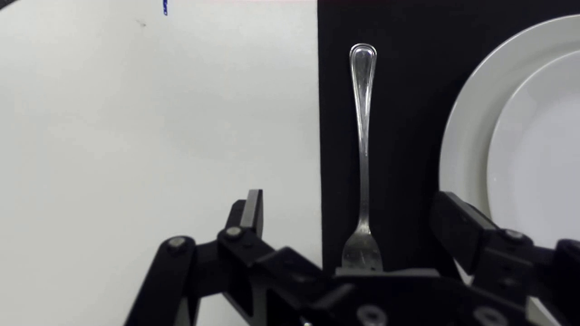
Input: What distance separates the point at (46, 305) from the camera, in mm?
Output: 180 millimetres
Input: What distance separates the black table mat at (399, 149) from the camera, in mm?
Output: 204 millimetres
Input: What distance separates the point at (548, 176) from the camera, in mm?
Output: 197 millimetres
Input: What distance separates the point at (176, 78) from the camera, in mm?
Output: 202 millimetres
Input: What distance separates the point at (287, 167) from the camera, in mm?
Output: 198 millimetres
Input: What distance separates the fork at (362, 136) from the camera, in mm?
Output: 202 millimetres
